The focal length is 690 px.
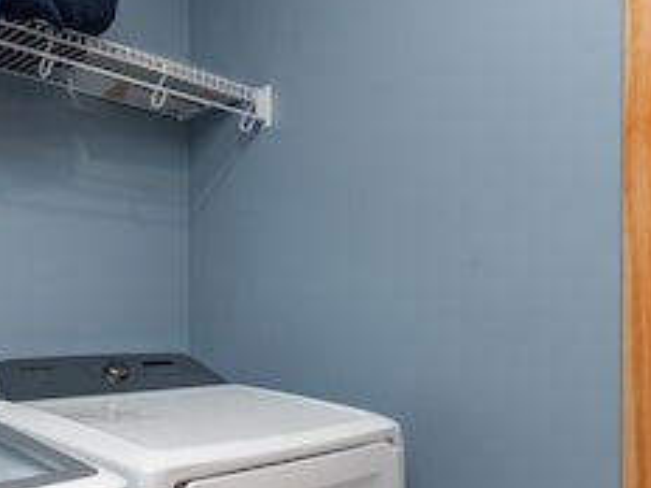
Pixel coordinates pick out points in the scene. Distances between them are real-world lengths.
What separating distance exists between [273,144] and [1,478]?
48.7 inches

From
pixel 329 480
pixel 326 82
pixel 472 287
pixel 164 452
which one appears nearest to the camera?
pixel 164 452

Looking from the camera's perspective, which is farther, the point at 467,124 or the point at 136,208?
the point at 136,208

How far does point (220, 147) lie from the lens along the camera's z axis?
2149 millimetres

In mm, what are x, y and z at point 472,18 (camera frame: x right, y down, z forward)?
(287, -468, 1660)

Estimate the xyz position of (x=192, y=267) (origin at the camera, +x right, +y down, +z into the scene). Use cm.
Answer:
(-45, 9, 221)

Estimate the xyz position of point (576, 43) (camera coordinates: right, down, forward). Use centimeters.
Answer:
(45, -37, 152)

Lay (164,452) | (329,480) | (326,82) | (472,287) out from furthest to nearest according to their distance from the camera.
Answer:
(326,82)
(472,287)
(329,480)
(164,452)

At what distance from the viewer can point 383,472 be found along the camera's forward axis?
1413 mm

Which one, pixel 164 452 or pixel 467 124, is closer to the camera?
pixel 164 452

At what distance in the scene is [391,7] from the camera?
180 centimetres

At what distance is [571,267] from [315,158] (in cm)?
71

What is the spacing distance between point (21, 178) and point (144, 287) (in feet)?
1.65

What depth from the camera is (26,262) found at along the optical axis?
69.1 inches

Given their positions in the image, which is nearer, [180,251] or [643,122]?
[643,122]

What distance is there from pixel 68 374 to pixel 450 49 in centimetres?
115

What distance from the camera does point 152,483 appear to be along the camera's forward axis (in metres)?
0.96

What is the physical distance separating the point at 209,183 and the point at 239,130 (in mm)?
196

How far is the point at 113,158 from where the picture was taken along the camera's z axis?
79.1 inches

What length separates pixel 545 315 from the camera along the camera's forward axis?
149 cm

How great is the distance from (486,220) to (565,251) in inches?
7.0

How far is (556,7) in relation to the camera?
155cm

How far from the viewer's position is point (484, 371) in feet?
5.09
